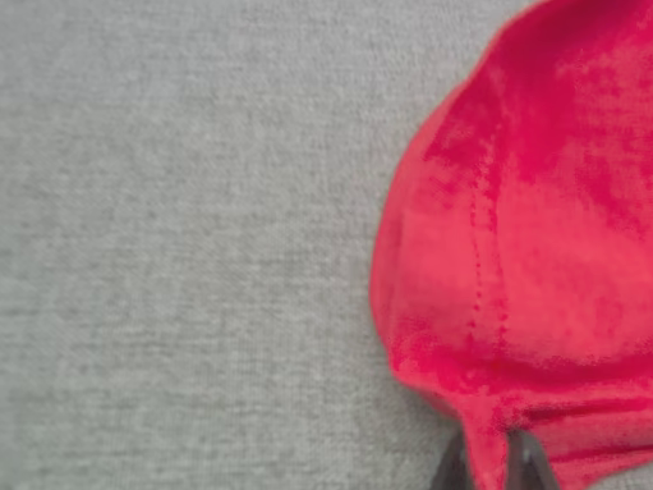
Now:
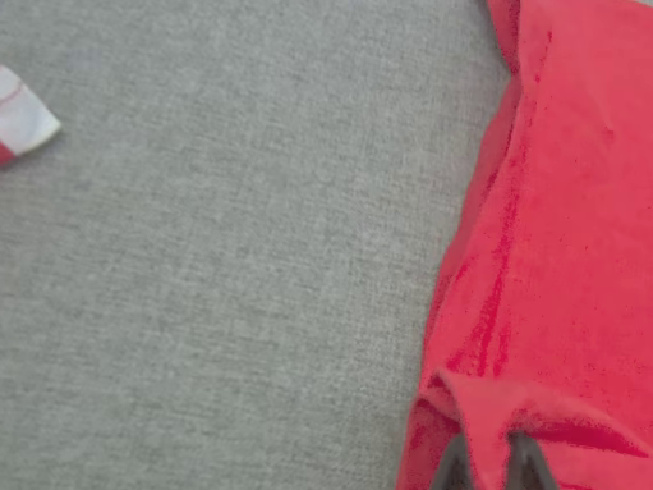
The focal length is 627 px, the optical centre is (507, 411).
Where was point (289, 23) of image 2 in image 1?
out of view
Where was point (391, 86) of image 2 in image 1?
out of view
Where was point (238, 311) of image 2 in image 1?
out of view
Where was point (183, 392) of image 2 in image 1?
out of view
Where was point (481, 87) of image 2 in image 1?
out of view
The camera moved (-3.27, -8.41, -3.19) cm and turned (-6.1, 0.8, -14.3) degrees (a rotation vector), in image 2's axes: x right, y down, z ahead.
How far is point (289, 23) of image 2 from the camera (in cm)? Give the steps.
Same point in image 1: out of view, so can't triangulate
Estimated depth ≈ 19.2 cm
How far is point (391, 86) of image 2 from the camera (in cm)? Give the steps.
Same point in image 1: out of view, so can't triangulate
Estimated depth ≈ 19.2 cm
